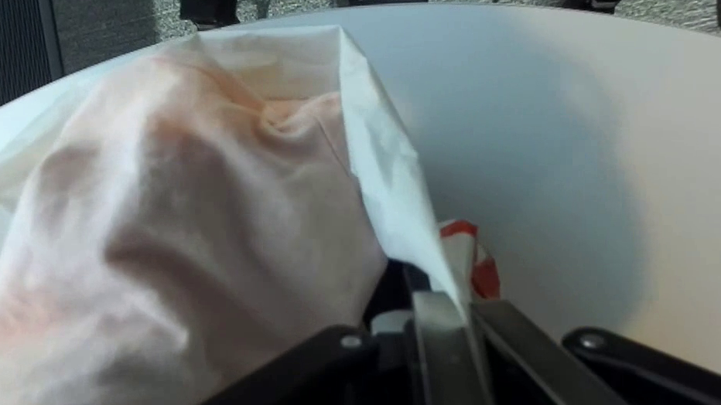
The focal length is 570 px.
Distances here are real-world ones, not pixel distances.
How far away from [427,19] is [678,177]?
0.138m

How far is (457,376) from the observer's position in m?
0.099

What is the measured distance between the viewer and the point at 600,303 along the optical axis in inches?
10.87

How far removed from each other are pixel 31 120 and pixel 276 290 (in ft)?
0.686

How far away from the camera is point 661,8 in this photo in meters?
0.965

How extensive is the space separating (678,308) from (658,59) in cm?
11.6

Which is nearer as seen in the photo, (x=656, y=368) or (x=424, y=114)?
(x=656, y=368)

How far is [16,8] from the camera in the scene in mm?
1073

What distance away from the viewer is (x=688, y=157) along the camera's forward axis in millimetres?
272

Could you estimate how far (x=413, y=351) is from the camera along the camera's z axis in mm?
115

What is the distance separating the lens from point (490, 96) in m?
0.278

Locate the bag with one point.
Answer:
(387, 166)

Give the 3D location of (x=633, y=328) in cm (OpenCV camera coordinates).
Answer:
(12.9, 6.0, 27.6)

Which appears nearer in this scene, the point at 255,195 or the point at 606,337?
the point at 606,337

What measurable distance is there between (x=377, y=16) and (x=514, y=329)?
0.197 metres

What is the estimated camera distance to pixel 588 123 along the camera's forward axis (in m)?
0.275

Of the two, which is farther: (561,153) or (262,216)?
(561,153)

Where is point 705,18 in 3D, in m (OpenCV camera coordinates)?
(0.552, -0.295, 0.961)
